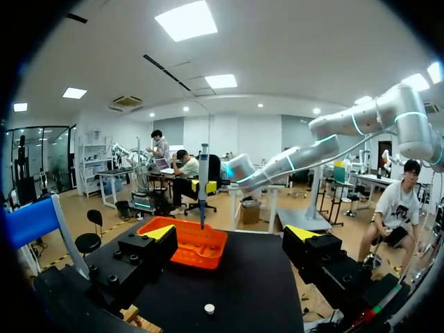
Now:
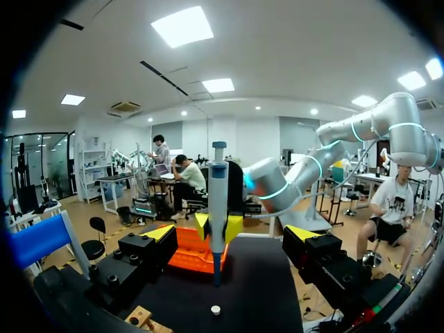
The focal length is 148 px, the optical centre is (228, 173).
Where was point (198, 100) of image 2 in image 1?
[200, 96]
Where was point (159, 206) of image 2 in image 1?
[159, 201]
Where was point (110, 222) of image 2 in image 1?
[108, 216]
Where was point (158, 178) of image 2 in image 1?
[158, 173]
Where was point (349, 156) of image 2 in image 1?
[350, 157]
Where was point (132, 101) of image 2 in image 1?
[134, 96]
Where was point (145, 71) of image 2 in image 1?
[147, 65]
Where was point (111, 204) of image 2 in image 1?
[110, 198]
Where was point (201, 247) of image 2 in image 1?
[197, 241]
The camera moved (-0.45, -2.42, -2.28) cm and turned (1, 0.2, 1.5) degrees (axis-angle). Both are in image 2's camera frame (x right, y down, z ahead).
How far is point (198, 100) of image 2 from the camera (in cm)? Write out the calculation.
Same point in image 1: (200, 96)
Lens distortion: too large to triangulate
Depth ~ 356.3 cm
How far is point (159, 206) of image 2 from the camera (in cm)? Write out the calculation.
Same point in image 1: (159, 201)
Lens distortion: too large to triangulate
Depth ~ 253.1 cm
